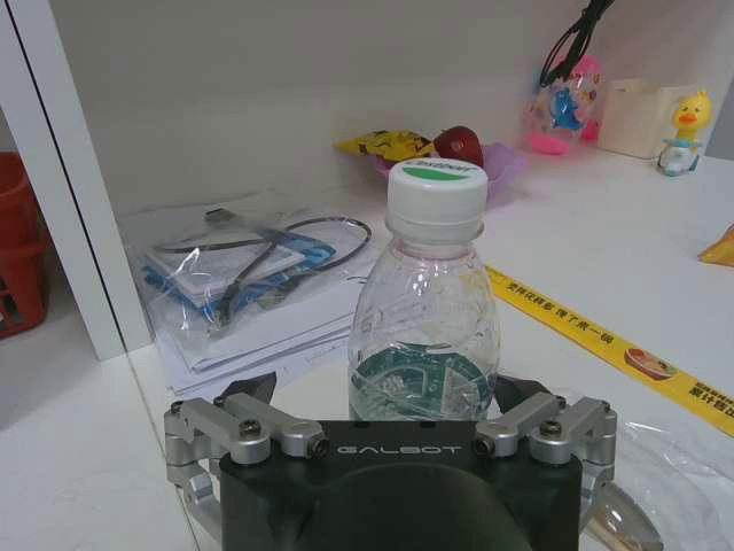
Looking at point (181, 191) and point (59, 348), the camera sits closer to point (59, 348).
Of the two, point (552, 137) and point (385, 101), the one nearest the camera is point (385, 101).
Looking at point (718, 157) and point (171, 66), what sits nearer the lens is point (171, 66).
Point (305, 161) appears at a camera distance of 64.0 centimeters.
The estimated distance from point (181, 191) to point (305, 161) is 17.6 centimeters.
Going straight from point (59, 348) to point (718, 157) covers 108.2 centimeters.
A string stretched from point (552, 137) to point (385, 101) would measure 34.3 centimeters.
